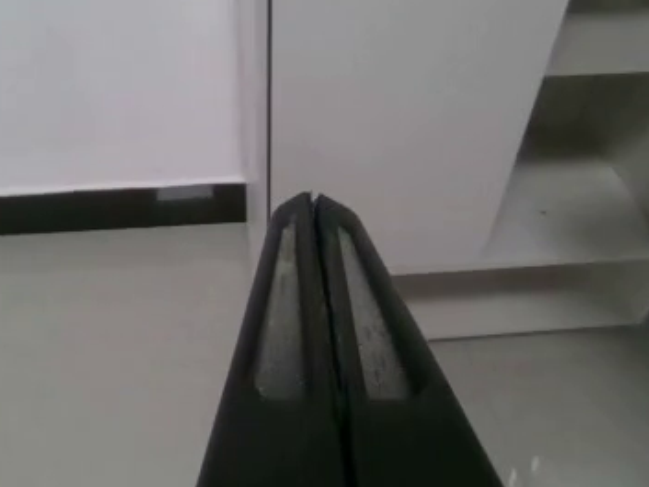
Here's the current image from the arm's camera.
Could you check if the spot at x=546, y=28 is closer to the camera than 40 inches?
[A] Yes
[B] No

A

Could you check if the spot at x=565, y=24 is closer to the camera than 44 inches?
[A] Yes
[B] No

A

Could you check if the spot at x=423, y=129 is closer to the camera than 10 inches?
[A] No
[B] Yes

A

